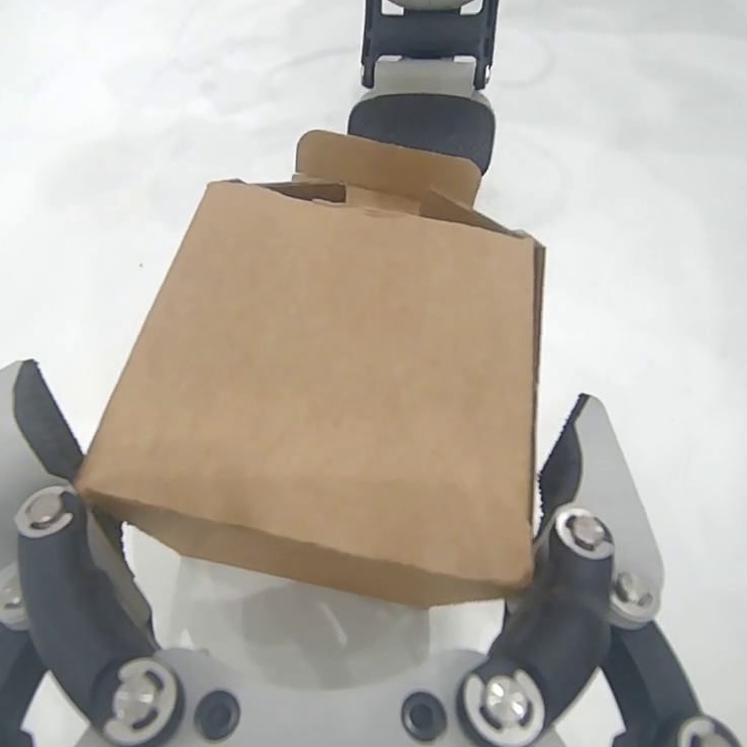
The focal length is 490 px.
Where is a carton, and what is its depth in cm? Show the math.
Position in the image: (337, 381)
Opposite edges: (147, 317), (536, 405)
Size in the image = √((536 − 147)² + (405 − 317)²) = 399 px
Real size ≈ 7.9 cm
Depth = focal length × real size / size in the image = 490 × 7.9 / 399 = 9.7 cm
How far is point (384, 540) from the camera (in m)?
0.080
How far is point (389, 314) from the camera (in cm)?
10.0
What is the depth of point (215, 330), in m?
0.096
